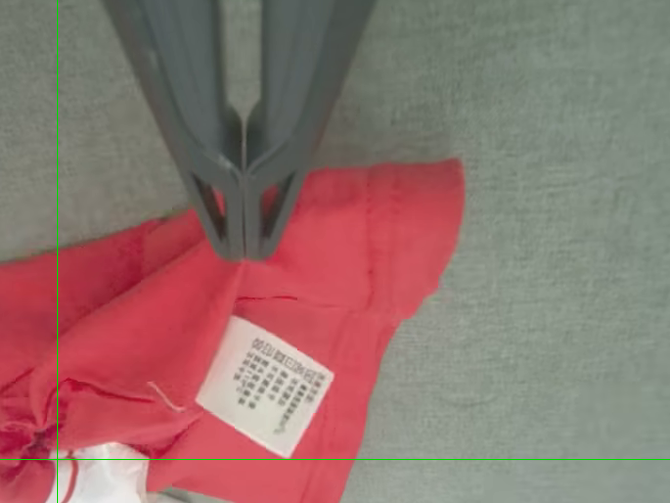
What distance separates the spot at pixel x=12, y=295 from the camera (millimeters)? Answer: 180 mm.
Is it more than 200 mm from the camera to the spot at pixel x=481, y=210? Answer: No.
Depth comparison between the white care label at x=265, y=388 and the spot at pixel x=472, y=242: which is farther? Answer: The spot at pixel x=472, y=242.
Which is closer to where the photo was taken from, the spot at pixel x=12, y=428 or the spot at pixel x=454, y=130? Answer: The spot at pixel x=454, y=130.
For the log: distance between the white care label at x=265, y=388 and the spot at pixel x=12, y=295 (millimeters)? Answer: 125 mm.
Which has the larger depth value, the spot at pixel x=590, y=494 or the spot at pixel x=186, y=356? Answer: The spot at pixel x=590, y=494.
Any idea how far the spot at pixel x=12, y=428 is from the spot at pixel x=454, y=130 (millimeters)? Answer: 213 mm.
